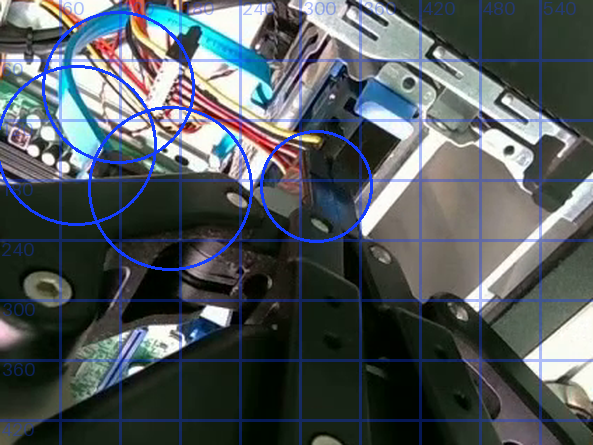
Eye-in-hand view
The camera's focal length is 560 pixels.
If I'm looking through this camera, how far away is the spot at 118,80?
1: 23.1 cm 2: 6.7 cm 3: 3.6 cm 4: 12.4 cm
1
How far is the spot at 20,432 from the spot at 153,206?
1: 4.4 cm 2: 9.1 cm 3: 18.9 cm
1
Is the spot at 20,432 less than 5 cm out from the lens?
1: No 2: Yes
1
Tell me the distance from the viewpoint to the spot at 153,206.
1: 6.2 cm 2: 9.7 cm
2
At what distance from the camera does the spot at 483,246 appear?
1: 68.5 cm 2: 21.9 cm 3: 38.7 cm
2
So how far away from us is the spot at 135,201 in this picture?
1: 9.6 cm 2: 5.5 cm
1
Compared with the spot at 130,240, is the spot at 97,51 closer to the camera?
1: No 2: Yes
1
